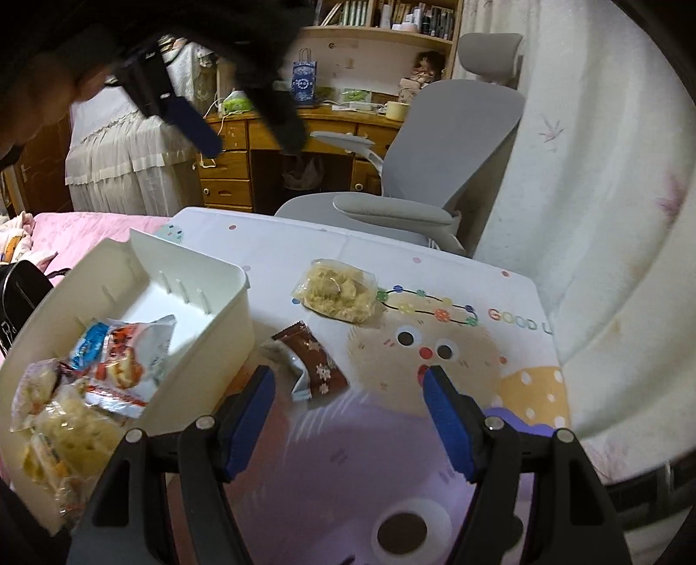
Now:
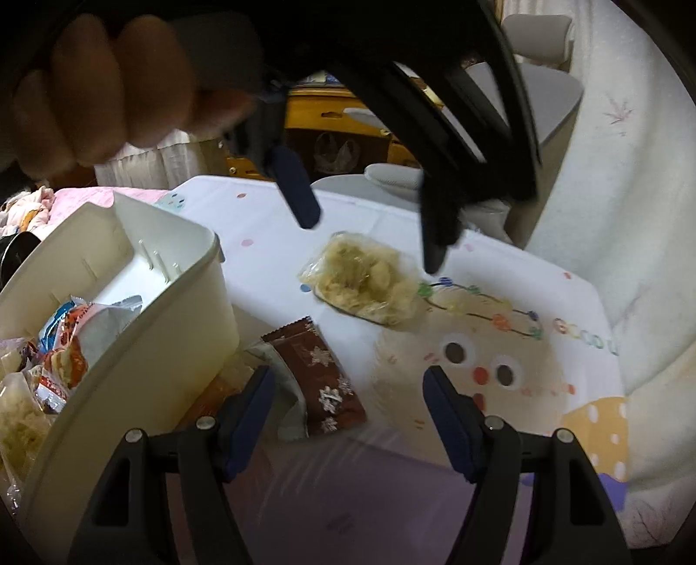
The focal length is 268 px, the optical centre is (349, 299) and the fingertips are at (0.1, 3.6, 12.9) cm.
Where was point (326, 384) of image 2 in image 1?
[320, 362]
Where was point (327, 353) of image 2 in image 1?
[317, 343]
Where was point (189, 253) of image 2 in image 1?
[215, 282]
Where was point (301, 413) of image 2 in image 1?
[306, 381]
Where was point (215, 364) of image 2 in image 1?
[241, 358]
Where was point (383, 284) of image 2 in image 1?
[351, 294]
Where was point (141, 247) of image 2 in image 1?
[161, 275]
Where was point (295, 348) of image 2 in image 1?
[297, 341]
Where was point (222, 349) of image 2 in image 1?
[246, 347]
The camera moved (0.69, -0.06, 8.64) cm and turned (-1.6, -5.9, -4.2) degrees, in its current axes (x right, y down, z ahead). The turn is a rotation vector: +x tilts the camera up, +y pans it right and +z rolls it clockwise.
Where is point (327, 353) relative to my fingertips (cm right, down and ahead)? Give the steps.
Same point in image 1: (317, 343)
Lens distortion: small
Corrected for the turn = (317, 343) rotated by (1.6, 5.9, 4.2) degrees = (342, 334)
Shift in y = 334 - 353 = -19 px
Pixels from centre = 334 - 299 = 35 px
Depth = (focal length × move down - pixels from centre × move ahead) / shift = (268 × (-0.06) - 35 × 8.64) / (-19) = (-16.08 - 302.4) / (-19) = -318.48 / (-19) = 16.8 cm
Right of the camera = (x - centre x) × depth / focal length = (327 - 349) × 16.8 / 268 = -1.4 cm
Down from the camera = (y - centre y) × depth / focal length = (353 - 299) × 16.8 / 268 = 3.4 cm
Offset = (right, down, depth) - fingertips = (-1.4, 3.4, 16.8) - (0.1, 3.6, 12.9) = (-1.5, -0.2, 3.9) cm
Is that point where the fingertips would close? no
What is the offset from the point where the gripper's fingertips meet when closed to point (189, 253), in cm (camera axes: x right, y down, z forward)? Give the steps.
Same point in image 1: (215, 282)
Lens distortion: too large to triangulate
Depth by eye ≈ 15.2 cm
Right of the camera ≈ -10.6 cm
Down from the camera ≈ -3.1 cm
Offset = (right, down, depth) - fingertips = (-10.6, -3.1, 15.2) - (0.1, 3.6, 12.9) = (-10.7, -6.7, 2.3) cm
Is that point where the fingertips would close? no
